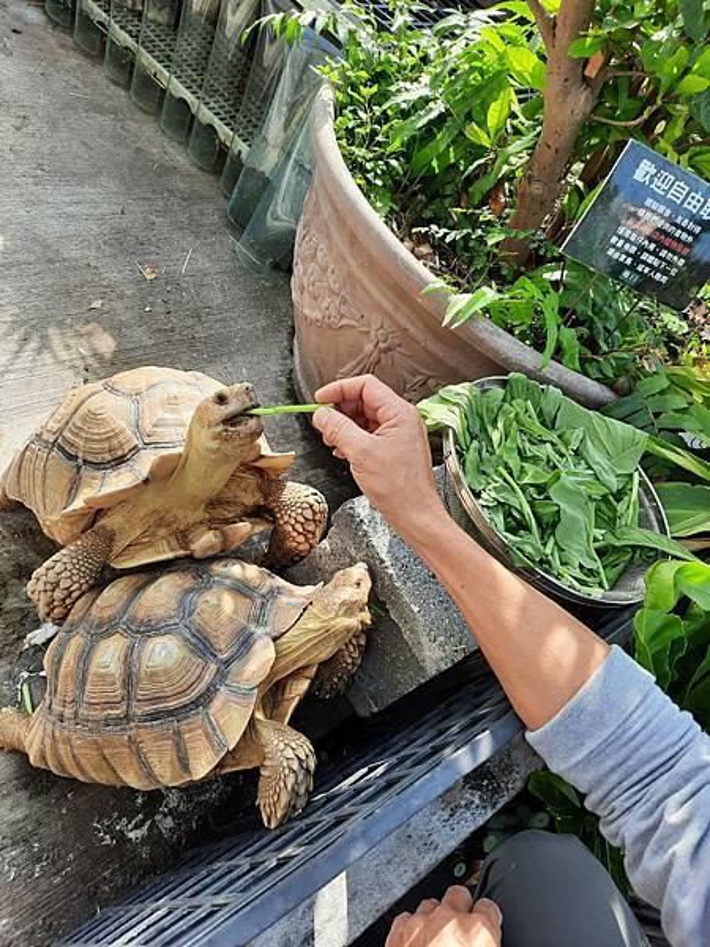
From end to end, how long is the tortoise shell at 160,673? approx. 1.3 ft
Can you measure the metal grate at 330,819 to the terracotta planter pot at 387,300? approx. 2.7 ft
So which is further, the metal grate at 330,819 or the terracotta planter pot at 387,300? the terracotta planter pot
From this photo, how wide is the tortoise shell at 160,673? approx. 0.9 ft
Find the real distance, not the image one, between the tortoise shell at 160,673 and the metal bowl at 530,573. approx. 1.7 ft
